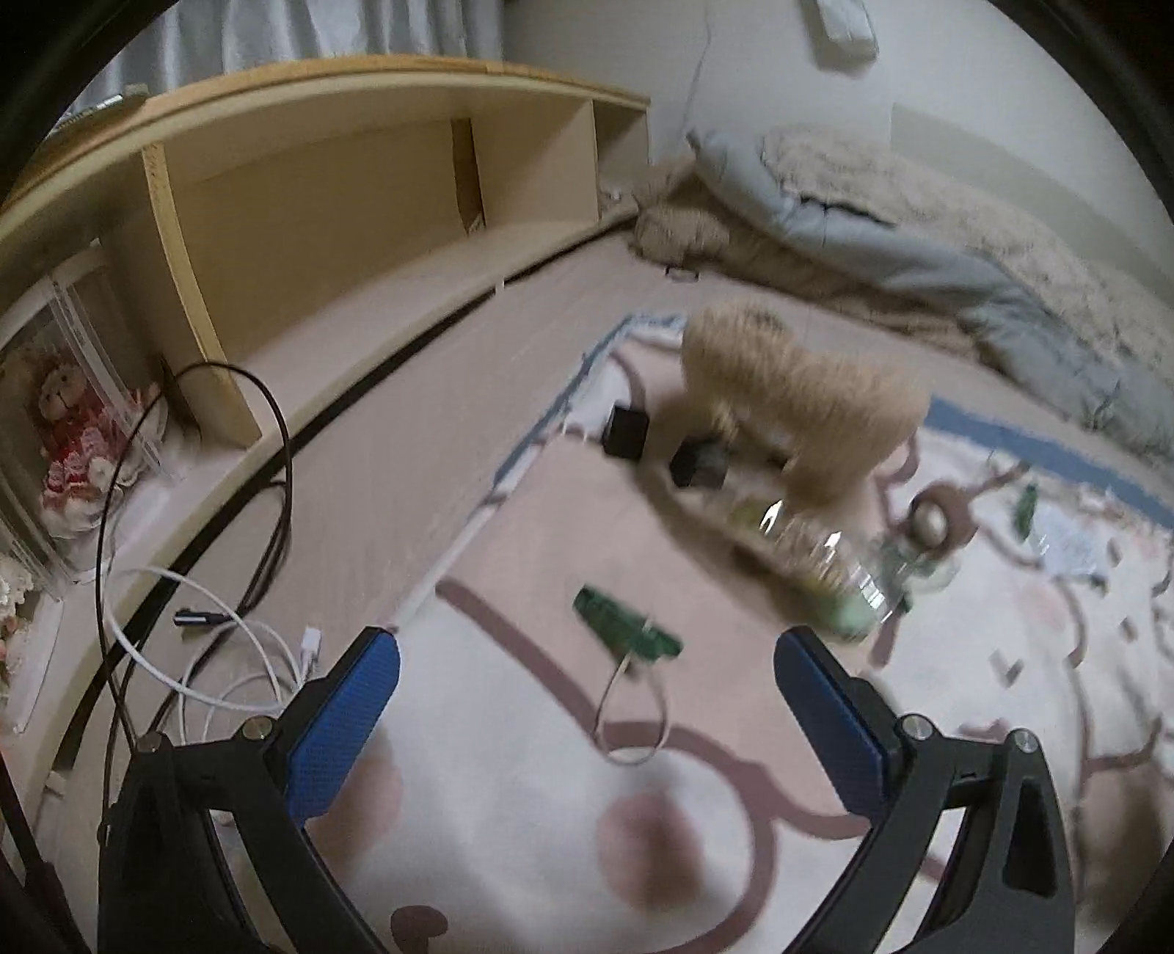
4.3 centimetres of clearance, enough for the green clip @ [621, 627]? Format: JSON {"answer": true}
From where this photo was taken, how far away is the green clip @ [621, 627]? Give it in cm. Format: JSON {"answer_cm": 18}
